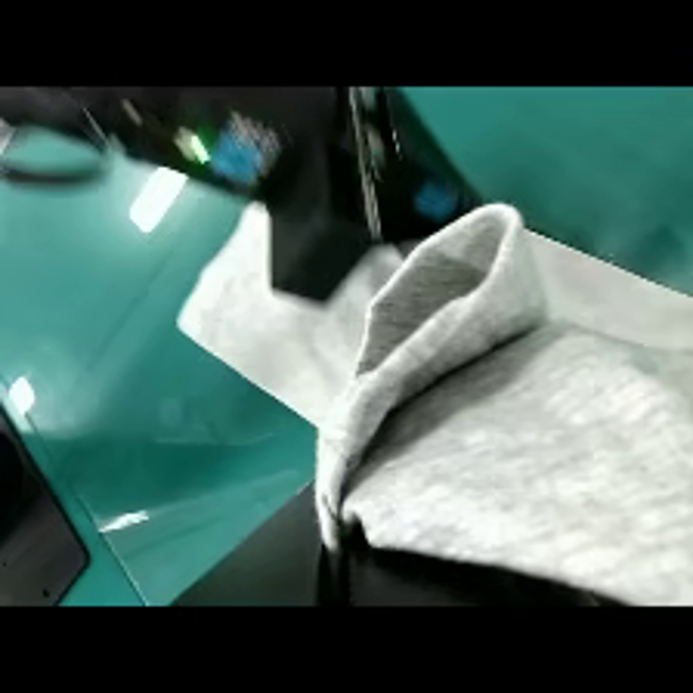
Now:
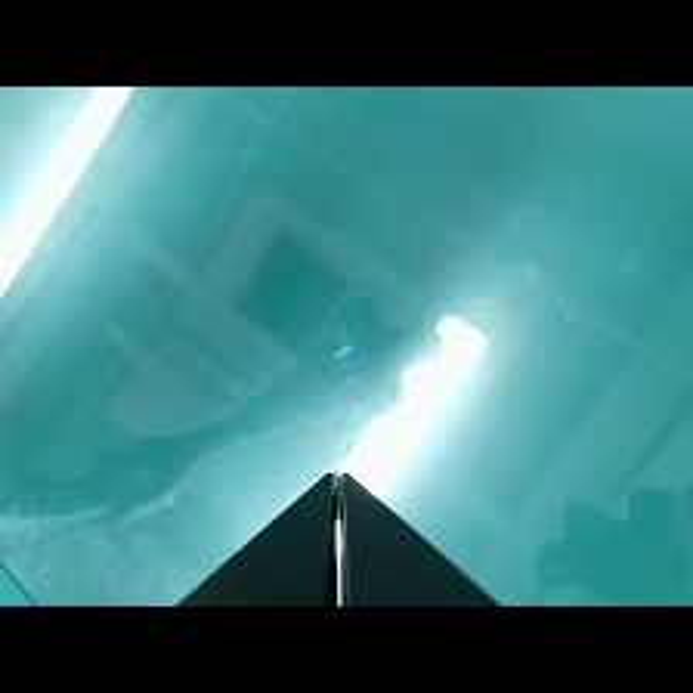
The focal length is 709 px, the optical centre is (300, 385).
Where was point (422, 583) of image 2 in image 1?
on the gripper
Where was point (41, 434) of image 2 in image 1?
[179, 476]
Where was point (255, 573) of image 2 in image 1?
on the gripper
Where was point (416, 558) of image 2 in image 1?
on the gripper
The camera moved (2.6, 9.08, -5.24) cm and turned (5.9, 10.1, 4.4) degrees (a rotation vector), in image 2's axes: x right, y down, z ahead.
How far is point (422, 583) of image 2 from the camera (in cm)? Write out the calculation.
Same point in image 1: it moves with the camera, so can't triangulate
Depth by eye ≈ 11.0 cm
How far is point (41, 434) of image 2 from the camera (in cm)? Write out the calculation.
Same point in image 1: (179, 476)
Lens distortion: small
Without the rotation = (179, 476) rotated by (-5.9, -10.1, -4.4) degrees = (52, 572)
Parallax in y = 572 - 434 = 138 px
Pixels from centre = 572 - 385 = 187 px
Depth = (focal length * move down - pixels from centre * move ahead) / parallax = (709 * 9.08 - 187 * (-5.24)) / 138 = (6437.72 - (-979.88)) / 138 = 7417.6 / 138 = 53.8 cm
